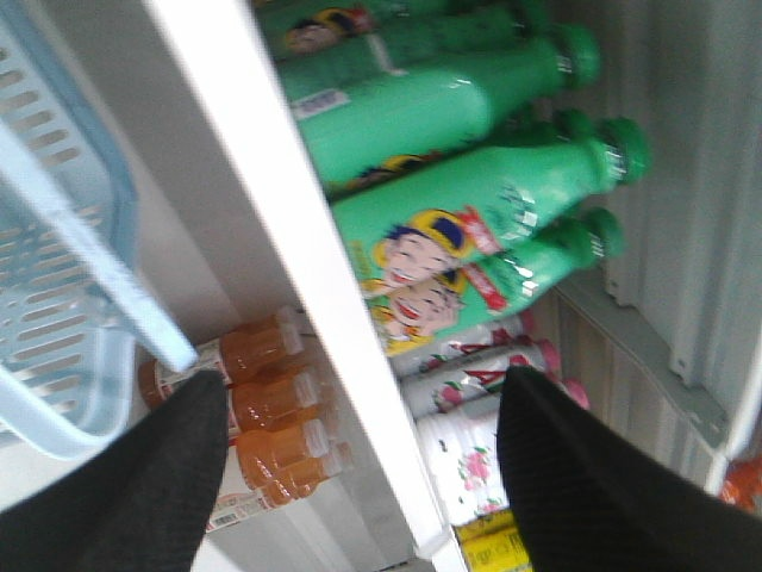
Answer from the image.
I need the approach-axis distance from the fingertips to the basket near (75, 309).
23.9cm.
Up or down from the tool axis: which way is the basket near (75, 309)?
Move down.
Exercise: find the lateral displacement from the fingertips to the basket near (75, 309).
About 17.9cm to the left.
